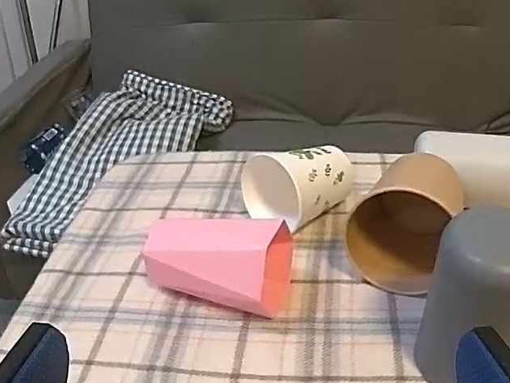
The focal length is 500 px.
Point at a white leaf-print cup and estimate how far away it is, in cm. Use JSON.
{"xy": [296, 183], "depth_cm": 38.3}
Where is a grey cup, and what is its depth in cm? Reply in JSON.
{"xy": [486, 293], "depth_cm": 23.0}
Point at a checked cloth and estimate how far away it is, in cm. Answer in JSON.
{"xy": [117, 139], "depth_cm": 92.4}
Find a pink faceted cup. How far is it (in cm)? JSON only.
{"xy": [217, 266], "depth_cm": 32.1}
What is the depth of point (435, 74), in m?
1.011
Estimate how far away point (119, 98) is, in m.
1.019
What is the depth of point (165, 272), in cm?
34.3
